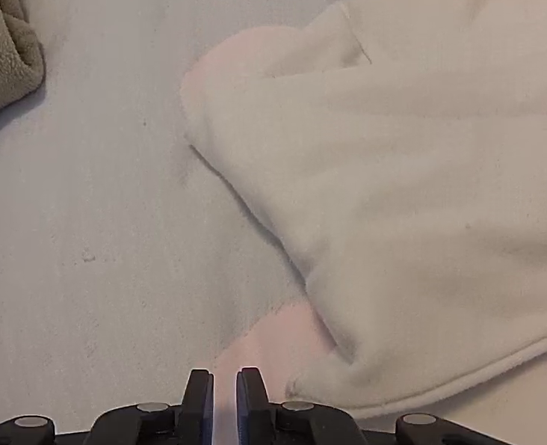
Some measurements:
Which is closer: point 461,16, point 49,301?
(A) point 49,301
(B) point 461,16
A
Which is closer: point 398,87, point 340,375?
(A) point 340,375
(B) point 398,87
A
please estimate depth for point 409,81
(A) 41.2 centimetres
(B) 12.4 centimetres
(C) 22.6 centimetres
C
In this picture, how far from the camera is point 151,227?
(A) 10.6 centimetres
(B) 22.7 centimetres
B
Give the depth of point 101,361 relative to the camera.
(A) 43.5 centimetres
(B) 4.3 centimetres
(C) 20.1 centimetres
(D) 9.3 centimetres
C
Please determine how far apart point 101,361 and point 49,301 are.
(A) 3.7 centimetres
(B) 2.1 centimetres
A
